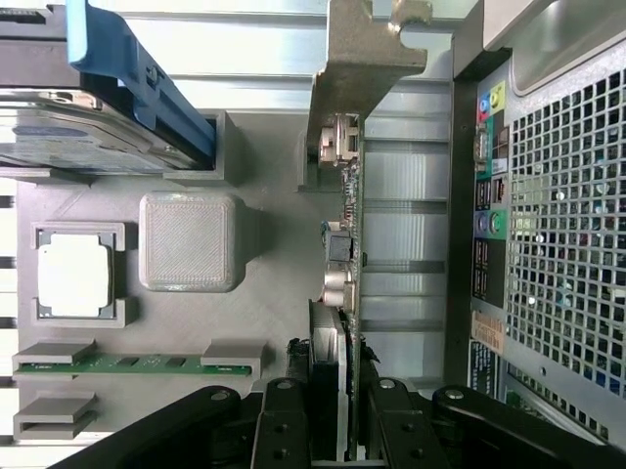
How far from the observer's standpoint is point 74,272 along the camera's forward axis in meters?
0.230

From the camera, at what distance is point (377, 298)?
0.258 m

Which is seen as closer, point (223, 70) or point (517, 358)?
point (517, 358)

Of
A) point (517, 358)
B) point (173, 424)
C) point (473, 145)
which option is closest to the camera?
point (173, 424)

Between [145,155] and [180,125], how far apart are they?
2.9 centimetres

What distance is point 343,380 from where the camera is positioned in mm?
115

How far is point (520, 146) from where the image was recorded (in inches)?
7.50

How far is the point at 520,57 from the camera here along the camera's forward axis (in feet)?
0.639

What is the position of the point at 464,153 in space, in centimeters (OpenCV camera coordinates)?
(9.4, -5.2, 23.6)

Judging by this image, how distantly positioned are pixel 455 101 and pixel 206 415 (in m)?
0.223

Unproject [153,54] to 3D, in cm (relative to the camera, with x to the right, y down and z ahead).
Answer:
(-10.4, -12.1, 24.9)

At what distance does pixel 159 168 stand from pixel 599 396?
0.720 ft

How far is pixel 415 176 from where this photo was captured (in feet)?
0.836

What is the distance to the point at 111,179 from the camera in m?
0.242

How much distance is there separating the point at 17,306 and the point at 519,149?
31.8 cm

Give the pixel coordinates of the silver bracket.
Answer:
(357, 68)

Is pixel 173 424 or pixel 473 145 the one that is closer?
pixel 173 424

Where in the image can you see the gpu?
(350, 210)

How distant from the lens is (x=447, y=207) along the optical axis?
242mm
